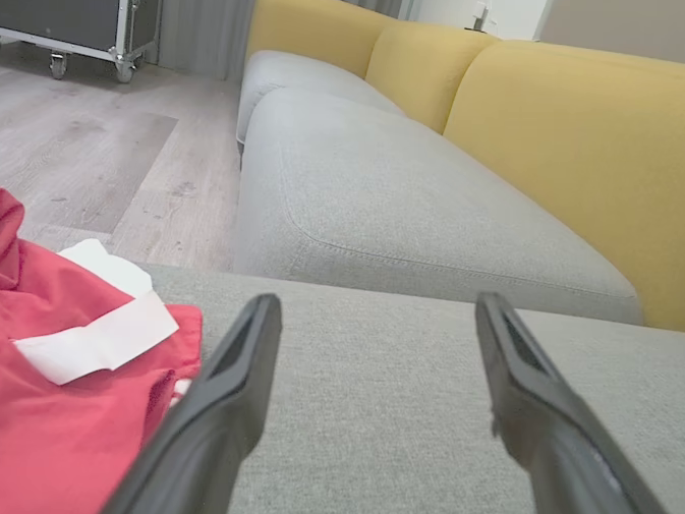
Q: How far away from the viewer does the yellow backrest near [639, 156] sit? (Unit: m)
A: 0.82
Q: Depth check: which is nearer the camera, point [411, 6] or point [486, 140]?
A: point [486, 140]
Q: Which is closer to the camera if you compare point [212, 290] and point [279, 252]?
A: point [212, 290]
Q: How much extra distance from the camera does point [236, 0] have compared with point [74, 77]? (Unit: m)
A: 0.86
